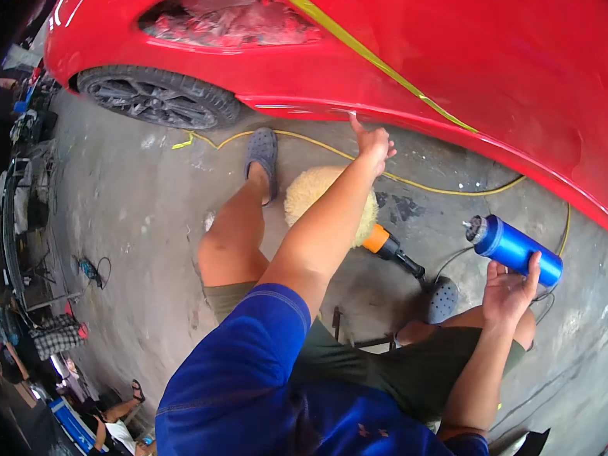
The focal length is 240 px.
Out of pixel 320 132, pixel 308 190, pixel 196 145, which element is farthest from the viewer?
pixel 196 145

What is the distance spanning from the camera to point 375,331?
79.4 centimetres

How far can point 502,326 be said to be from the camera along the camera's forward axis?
0.248 meters

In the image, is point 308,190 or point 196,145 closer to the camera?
point 308,190

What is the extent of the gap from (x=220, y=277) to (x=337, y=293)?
1.654 ft

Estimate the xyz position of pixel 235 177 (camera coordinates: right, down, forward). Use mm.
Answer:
(-278, -204, 921)

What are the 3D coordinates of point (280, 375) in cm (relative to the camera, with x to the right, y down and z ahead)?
(-2.6, 14.0, 19.6)

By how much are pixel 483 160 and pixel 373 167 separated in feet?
1.748

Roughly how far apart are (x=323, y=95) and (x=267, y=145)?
33.6cm

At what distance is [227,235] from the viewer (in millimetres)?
432

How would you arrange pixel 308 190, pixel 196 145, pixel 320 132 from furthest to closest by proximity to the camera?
pixel 196 145, pixel 320 132, pixel 308 190

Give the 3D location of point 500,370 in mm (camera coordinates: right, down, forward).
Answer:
(320, 240, 241)

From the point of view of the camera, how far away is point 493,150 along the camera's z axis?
1.742 feet

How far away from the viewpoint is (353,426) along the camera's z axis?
205 mm

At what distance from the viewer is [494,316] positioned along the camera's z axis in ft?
0.885

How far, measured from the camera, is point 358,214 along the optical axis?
1.328 feet

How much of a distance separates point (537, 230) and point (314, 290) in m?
0.883

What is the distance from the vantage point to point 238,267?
39.4 centimetres

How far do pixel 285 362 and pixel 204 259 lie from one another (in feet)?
0.847

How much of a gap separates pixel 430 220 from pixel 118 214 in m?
1.570

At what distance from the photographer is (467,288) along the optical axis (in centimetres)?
67.8

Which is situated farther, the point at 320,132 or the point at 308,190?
the point at 320,132
